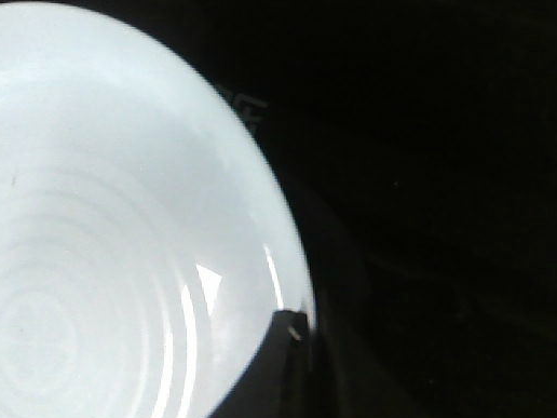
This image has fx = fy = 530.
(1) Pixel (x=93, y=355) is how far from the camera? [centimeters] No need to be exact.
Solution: That's 14 centimetres.
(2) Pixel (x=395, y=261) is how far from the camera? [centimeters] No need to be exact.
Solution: That's 18 centimetres.
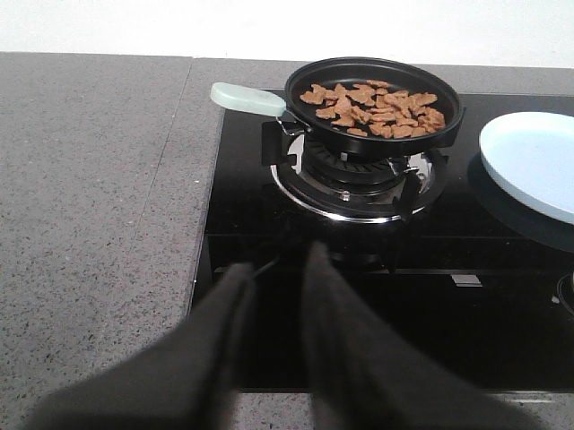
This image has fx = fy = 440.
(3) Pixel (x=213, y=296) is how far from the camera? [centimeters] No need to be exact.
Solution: That's 10 centimetres.
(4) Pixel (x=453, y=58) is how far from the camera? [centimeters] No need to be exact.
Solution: That's 69 centimetres.
